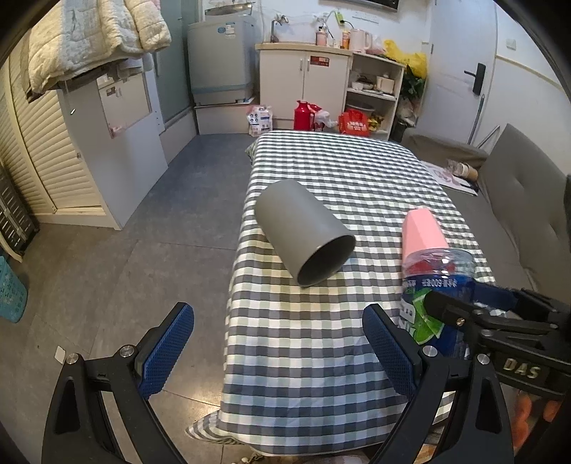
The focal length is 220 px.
Compared to point column 312, row 232, how much farther from the lens is point column 303, row 147?
Point column 303, row 147 is farther by 24.5 cm.
Judging from the image, how far is point column 235, row 60 from point column 322, row 103?
It comes to 79.3 cm.
Depth estimate for point column 235, row 60, please.
Point column 235, row 60 sits about 122.2 cm away.
In this image, which is closer: point column 322, row 103 or point column 313, row 326?
It's point column 313, row 326.
